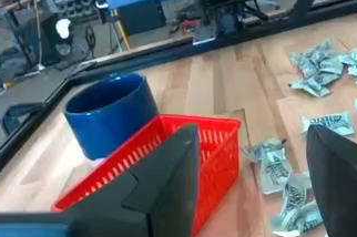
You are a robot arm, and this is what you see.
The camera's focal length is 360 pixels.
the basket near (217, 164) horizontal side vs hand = Left.
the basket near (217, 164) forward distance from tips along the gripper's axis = 18.9 cm.
